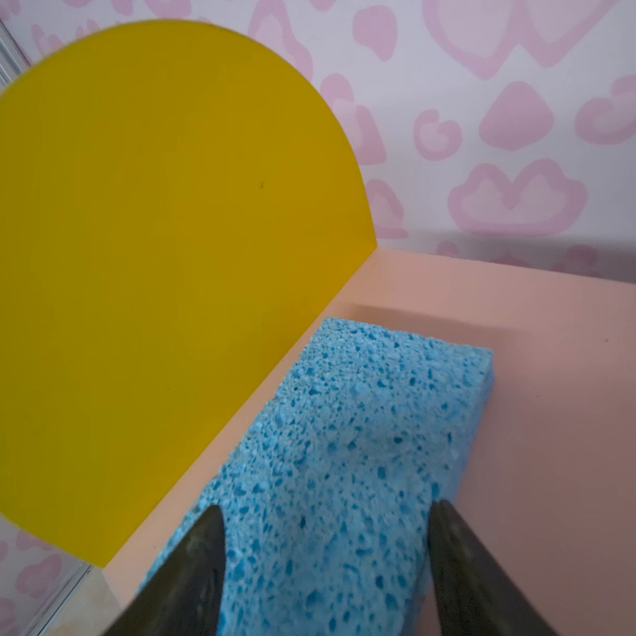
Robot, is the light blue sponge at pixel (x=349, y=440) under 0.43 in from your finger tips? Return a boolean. false
